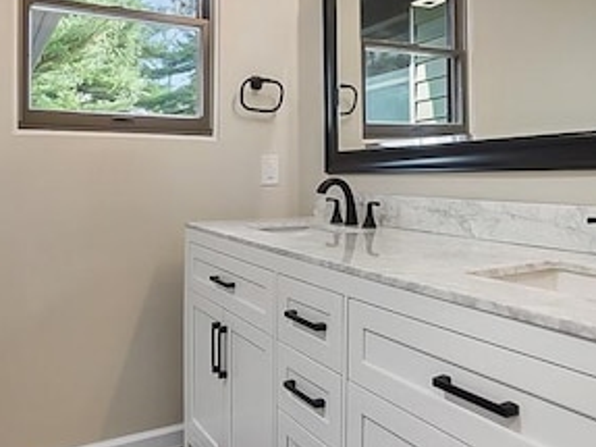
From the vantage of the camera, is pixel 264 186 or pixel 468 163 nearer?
pixel 468 163

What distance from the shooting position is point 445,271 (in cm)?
107

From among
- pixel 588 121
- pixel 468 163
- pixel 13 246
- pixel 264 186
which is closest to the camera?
pixel 588 121

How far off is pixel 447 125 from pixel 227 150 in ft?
3.17

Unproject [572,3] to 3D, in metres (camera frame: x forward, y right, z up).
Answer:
(1.30, 0.67, 0.54)

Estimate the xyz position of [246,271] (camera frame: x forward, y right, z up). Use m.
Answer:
(1.58, -0.14, -0.12)

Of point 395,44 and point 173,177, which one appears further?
point 173,177

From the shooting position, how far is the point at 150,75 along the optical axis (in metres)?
2.20

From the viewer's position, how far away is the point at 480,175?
155 cm

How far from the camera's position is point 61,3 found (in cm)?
199

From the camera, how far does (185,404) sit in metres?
2.09

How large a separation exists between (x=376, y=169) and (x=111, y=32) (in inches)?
44.6

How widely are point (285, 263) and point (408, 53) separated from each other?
850mm

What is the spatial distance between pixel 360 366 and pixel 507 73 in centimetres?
86

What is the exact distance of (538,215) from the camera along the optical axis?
53.6 inches

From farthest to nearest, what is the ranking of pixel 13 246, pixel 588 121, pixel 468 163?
pixel 13 246, pixel 468 163, pixel 588 121

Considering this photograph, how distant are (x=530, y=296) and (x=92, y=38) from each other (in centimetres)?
186

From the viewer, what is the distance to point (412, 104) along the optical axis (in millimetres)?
1782

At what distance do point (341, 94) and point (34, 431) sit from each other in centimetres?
159

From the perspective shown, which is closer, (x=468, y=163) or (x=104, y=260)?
(x=468, y=163)

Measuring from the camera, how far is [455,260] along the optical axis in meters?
1.20

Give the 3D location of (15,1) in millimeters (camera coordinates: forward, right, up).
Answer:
(1880, -936, 748)

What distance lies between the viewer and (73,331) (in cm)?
207
